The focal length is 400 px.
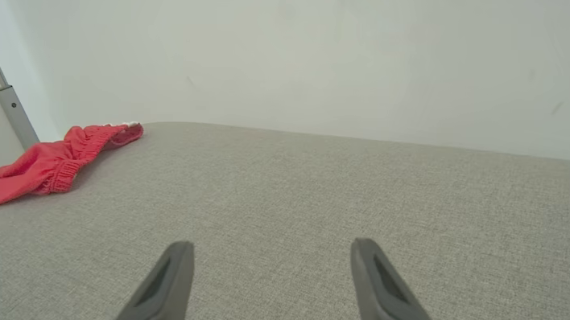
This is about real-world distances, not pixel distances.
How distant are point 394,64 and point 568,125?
8.71 inches

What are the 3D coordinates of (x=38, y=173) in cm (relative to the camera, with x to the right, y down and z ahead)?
(-24.4, 1.3, 39.4)

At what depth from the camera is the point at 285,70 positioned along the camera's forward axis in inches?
25.52

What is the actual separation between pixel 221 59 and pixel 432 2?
0.348 m

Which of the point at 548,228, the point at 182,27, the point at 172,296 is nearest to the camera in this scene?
the point at 172,296

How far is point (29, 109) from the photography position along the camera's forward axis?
1.052m

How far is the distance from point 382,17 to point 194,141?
0.935 feet

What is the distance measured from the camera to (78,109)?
1.009m

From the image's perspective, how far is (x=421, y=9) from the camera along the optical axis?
51.5 cm

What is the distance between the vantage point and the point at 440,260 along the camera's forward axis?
0.217 metres

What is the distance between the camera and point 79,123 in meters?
1.030

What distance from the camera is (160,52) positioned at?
0.784 meters

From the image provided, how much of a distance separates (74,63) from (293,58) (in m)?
0.581

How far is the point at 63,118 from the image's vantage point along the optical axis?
1.062 m

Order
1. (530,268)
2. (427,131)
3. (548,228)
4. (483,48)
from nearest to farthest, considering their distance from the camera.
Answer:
(530,268), (548,228), (483,48), (427,131)

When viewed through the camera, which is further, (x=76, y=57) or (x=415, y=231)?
(x=76, y=57)

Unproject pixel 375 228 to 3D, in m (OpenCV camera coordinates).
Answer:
(0.059, 0.044, 0.253)

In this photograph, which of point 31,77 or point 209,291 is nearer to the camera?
point 209,291

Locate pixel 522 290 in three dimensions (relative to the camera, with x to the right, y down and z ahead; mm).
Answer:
(121, 65, 188)

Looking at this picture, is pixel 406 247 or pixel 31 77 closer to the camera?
pixel 406 247

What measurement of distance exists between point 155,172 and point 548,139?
45.4cm

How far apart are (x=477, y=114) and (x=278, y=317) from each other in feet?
1.390

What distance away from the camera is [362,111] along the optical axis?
60.0cm
